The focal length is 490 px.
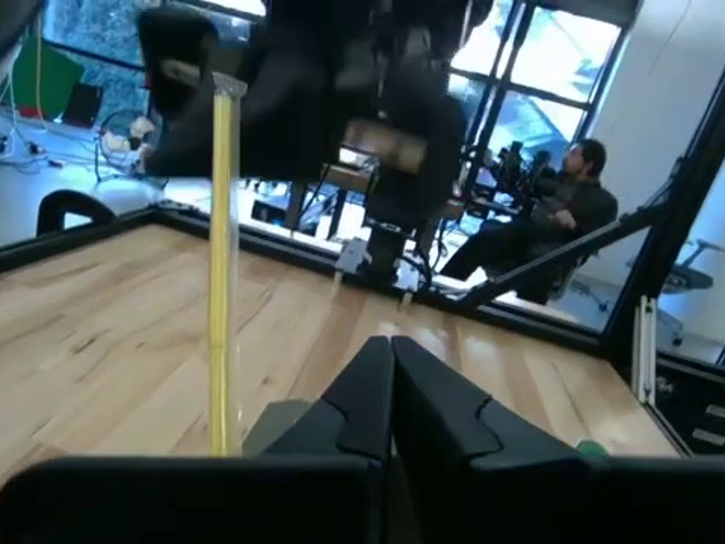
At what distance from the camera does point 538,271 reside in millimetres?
707

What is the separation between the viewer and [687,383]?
0.704 m

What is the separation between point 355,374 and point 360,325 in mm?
523

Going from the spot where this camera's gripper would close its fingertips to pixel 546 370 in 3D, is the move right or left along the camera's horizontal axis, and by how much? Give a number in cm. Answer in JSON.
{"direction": "right", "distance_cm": 22.6}

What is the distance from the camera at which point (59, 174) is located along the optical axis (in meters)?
3.944

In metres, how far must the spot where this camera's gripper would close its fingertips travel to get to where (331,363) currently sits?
0.398

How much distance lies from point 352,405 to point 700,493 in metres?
0.045

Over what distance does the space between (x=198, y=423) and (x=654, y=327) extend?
0.620 meters

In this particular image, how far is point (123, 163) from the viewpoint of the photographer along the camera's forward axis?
4.337 metres

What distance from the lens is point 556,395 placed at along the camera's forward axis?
1.861 feet

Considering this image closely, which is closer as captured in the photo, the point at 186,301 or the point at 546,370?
the point at 186,301

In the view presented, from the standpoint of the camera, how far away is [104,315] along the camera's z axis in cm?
46.6

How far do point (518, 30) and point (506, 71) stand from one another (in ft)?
0.972

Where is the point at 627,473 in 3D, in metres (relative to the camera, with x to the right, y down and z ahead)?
(0.019, 0.015, 0.035)

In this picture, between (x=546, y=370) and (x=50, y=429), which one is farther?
(x=546, y=370)

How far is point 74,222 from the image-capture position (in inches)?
25.87

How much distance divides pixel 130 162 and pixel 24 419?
4.553 metres

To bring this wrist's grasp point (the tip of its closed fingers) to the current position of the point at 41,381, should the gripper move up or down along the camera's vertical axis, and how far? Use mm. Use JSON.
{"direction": "down", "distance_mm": 62}

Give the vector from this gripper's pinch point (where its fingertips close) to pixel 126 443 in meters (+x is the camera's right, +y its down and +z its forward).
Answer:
(-0.165, 0.095, 0.211)

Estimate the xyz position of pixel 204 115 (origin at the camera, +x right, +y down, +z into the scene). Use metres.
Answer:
(-0.073, -0.072, 0.224)

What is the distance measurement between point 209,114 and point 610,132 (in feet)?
14.019

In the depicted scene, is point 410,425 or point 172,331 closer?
point 410,425

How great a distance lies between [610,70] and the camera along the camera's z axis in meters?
3.760

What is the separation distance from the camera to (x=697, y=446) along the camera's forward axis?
71.9 cm

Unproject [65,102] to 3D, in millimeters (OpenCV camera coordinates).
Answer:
(-2823, -1615, 4546)

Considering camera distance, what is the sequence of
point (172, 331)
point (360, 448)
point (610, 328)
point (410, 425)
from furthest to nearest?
point (610, 328)
point (172, 331)
point (410, 425)
point (360, 448)

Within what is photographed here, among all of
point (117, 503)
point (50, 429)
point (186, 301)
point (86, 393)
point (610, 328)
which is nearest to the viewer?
point (117, 503)
